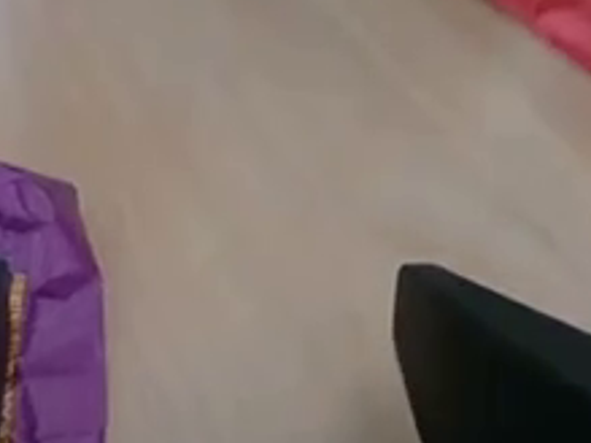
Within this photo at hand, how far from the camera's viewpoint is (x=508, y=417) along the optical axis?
0.09 metres

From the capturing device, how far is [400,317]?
0.11 m

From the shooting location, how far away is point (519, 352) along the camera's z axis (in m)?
0.09

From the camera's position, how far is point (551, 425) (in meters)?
0.08
